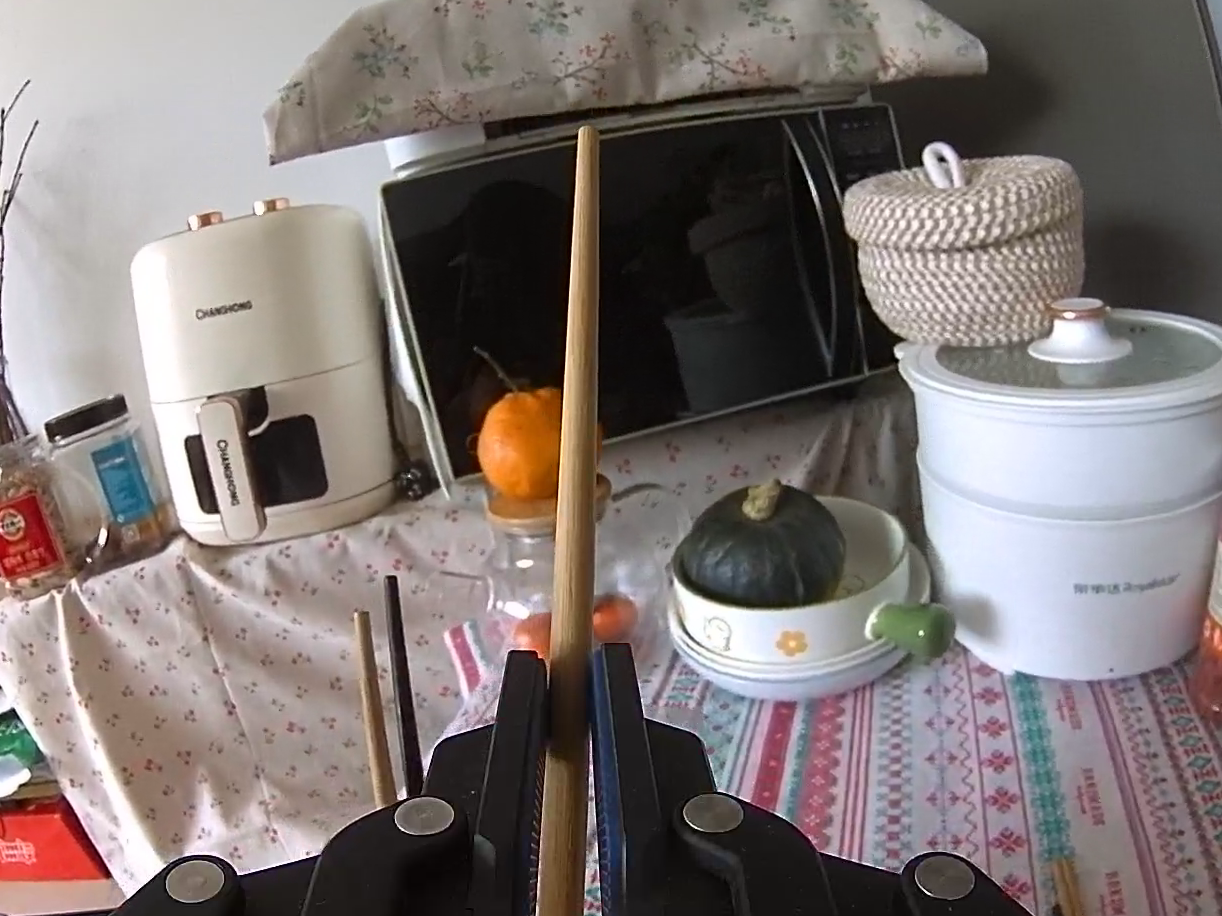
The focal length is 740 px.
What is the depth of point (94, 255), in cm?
78.4
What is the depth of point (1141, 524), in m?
0.30
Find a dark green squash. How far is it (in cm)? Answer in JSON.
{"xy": [767, 546], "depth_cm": 42.4}
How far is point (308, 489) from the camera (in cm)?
63.3
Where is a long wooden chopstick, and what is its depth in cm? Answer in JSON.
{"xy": [567, 835], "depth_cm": 10.9}
